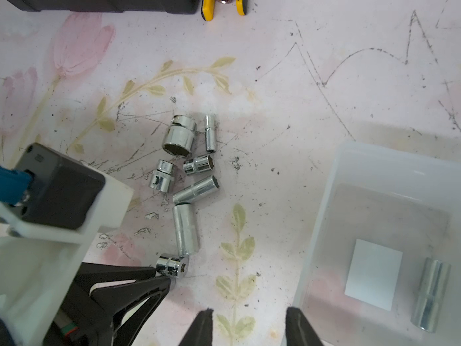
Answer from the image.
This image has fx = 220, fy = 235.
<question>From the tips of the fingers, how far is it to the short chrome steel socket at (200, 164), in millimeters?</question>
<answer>159</answer>
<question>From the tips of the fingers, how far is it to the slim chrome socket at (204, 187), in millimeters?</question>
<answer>146</answer>
